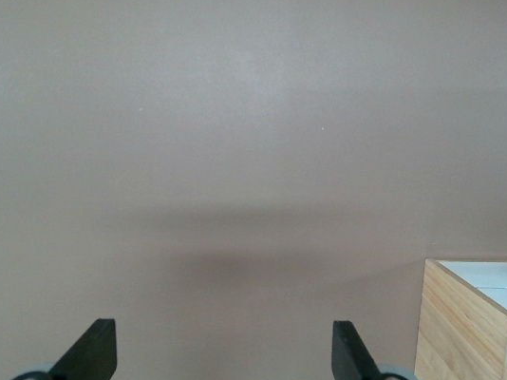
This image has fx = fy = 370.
Lining up the fingers on the box at (484, 330) means moving them 29.1cm right and 12.9cm down.
The approach depth from the fingertips to the box at (484, 330) is about 26.0cm.
